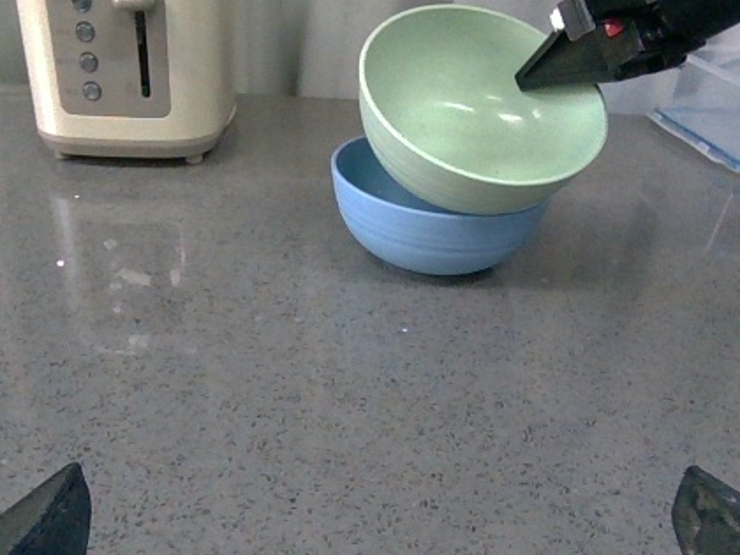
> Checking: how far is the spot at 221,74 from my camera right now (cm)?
I'd estimate 57cm.
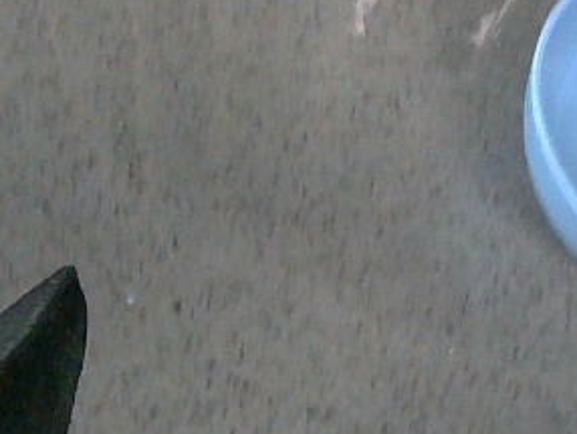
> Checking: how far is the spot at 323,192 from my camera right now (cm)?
I'd estimate 28cm.
